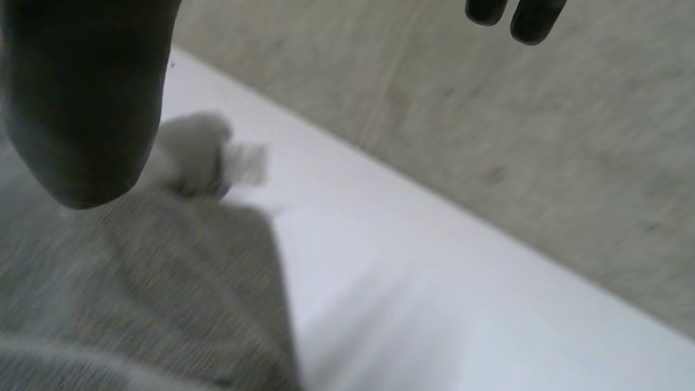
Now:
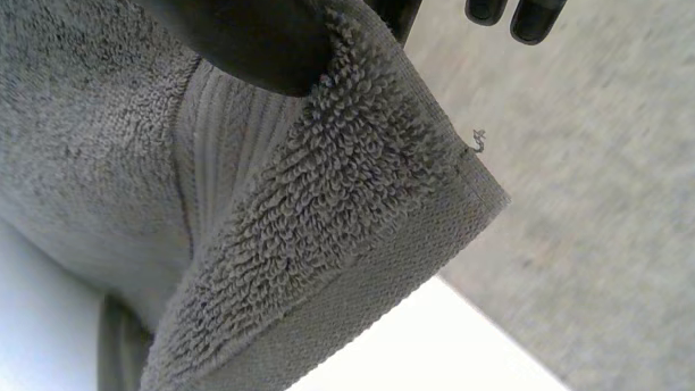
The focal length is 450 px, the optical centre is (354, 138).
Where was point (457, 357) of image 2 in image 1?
[600, 346]
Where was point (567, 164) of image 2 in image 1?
[681, 107]
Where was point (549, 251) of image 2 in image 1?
[676, 210]
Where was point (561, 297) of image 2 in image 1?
out of view
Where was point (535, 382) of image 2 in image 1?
[693, 360]
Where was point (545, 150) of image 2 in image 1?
[651, 97]
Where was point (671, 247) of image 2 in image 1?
out of view
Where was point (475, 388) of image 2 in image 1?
[632, 379]
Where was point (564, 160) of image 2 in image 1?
[678, 104]
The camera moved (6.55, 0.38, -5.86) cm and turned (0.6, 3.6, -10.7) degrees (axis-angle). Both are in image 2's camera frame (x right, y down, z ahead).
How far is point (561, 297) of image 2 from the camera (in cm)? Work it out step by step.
In image 1: out of view, so can't triangulate
Estimated depth ≈ 62.9 cm
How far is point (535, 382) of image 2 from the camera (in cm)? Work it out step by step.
In image 1: (693, 360)
Lens distortion: small
Corrected for the turn = (693, 360) rotated by (-0.6, -3.6, 10.7) degrees = (608, 411)
Parallax in x = 608 − 535 = 73 px
Pixels from centre = 608 − 354 = 254 px
Depth = (focal length × move right − pixels from centre × move ahead) / parallax = (450 × 6.55 − 254 × (-5.86)) / 73 = (2947.5 − (-1488.44)) / 73 = 4435.94 / 73 = 60.8 cm
